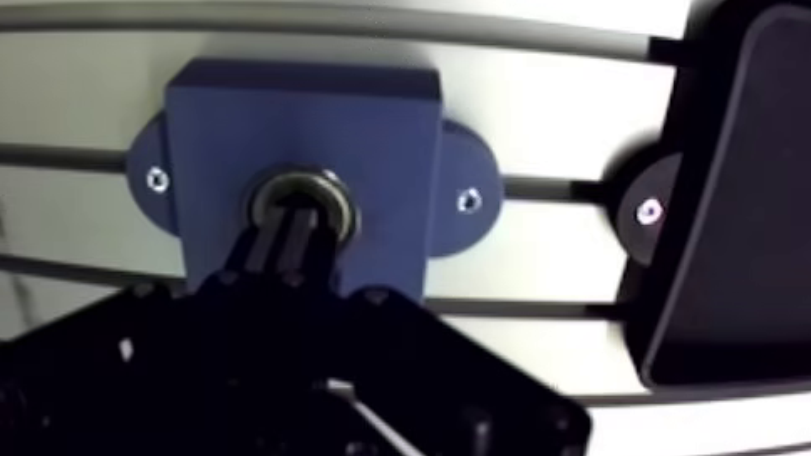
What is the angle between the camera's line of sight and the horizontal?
Approximately 58°.

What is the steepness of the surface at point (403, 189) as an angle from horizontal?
Approximately 1°.

